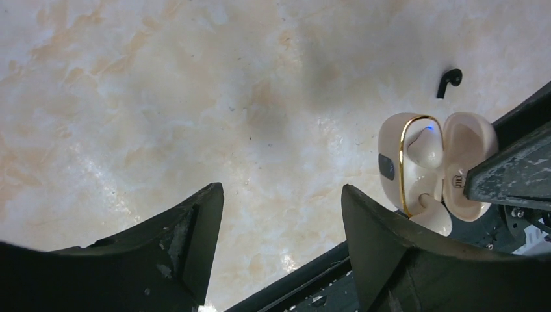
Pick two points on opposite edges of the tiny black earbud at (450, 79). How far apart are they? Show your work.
True size ≈ 2.8 cm
Opposite edges: (438, 90), (461, 71)
Apparent size = sqrt((461 - 438)^2 + (90 - 71)^2) = 30 px
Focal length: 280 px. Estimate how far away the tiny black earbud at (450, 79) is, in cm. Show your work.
Depth = focal length * true size / apparent size = 280 * 2.8 / 30 = 26.1 cm
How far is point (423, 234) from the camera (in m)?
0.084
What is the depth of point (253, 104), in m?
0.238
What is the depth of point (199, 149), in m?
0.236
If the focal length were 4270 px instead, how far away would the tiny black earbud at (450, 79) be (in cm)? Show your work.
Depth = focal length * true size / apparent size = 4270 * 2.8 / 30 = 398.5 cm
